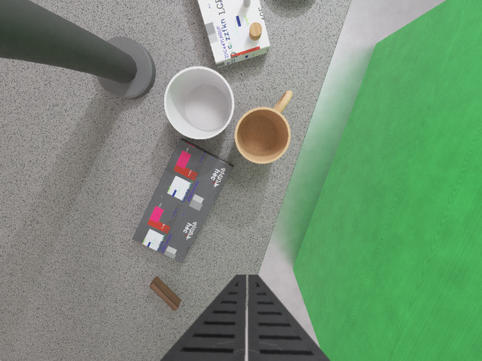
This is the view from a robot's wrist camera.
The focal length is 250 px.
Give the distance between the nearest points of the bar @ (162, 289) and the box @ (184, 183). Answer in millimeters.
62
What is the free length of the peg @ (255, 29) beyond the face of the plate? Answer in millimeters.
18
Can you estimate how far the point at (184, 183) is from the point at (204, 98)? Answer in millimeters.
144
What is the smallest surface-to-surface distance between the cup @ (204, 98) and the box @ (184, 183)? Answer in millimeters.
20
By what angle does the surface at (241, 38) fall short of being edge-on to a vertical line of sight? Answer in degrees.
90
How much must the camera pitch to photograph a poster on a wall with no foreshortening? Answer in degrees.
78
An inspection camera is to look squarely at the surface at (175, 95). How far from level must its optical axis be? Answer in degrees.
7
